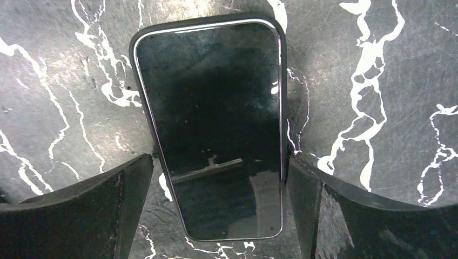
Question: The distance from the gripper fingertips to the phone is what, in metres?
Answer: 0.023 m.

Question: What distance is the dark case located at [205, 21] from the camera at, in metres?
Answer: 0.107 m.

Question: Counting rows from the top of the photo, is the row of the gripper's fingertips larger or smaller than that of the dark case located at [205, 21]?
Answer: Larger.

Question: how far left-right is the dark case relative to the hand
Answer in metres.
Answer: Left by 0.003 m.

